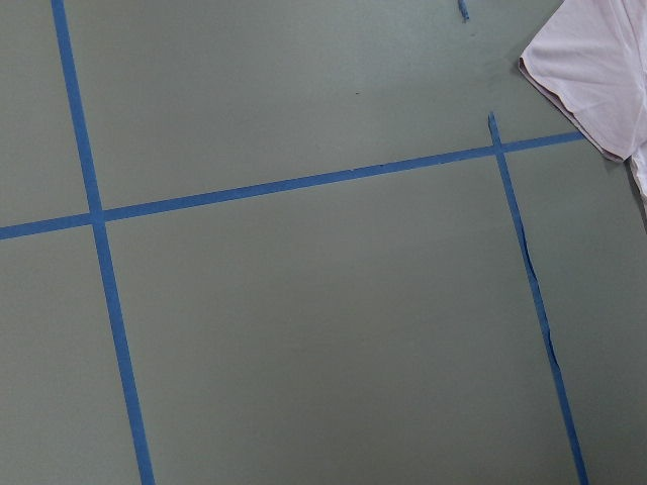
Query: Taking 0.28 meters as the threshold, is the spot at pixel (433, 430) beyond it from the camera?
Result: yes
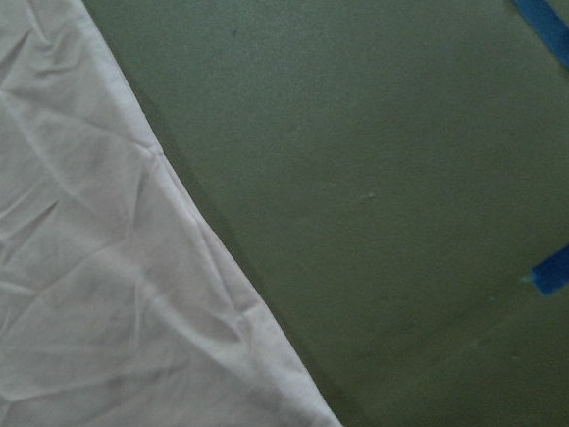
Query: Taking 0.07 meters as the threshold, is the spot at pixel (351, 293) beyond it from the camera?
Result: yes
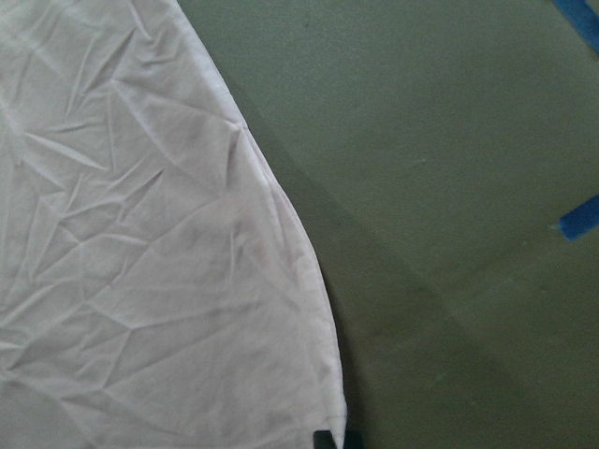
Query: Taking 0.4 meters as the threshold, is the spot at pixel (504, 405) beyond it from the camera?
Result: no
